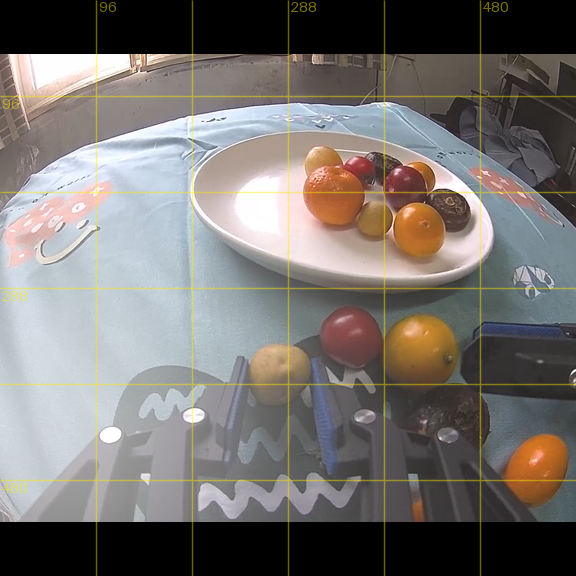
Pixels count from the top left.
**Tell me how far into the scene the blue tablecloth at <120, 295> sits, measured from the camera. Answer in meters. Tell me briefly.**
Roughly 0.159 metres.

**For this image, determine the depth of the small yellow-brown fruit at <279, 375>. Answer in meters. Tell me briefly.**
It's roughly 0.107 metres from the lens.

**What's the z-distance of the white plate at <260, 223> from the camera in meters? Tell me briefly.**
0.205 metres from the camera.

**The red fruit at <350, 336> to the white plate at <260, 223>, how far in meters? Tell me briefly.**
Around 0.119 metres.

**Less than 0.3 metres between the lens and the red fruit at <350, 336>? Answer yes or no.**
yes

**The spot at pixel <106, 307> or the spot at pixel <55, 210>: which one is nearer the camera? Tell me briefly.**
The spot at pixel <106, 307> is in front.

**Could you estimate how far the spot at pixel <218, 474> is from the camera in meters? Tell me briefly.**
About 0.064 metres.

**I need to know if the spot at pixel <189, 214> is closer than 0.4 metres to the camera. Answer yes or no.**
yes

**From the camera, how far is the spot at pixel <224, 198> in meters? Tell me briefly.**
Depth: 0.219 metres.

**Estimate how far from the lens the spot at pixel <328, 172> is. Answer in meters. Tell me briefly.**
About 0.186 metres.

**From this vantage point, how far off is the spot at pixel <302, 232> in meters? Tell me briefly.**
0.201 metres from the camera.

